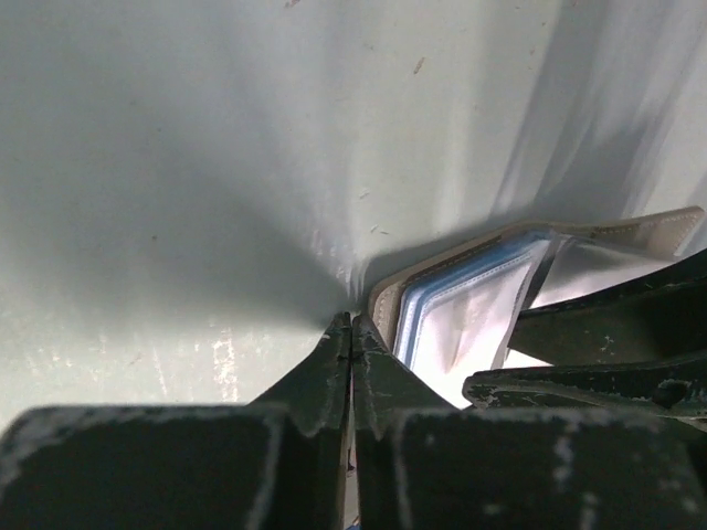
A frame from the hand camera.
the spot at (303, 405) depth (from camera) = 3.1 in.
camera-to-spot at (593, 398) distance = 5.6 in.
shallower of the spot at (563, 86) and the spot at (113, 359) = The spot at (113, 359).
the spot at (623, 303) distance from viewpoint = 6.7 in.
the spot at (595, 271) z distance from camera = 8.0 in.
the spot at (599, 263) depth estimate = 7.9 in.
